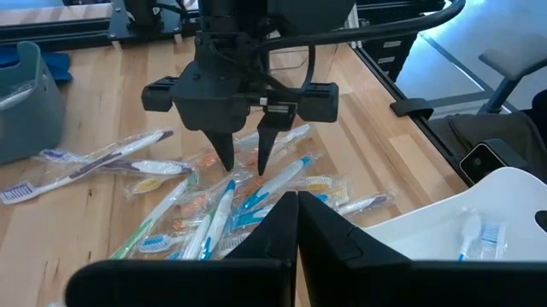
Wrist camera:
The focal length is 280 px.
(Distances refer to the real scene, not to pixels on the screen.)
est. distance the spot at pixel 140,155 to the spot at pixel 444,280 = 35.7 cm
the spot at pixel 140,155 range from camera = 33.9 cm
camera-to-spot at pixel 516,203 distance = 24.3 cm
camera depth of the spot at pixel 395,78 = 73.1 cm
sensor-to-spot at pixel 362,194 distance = 31.1 cm
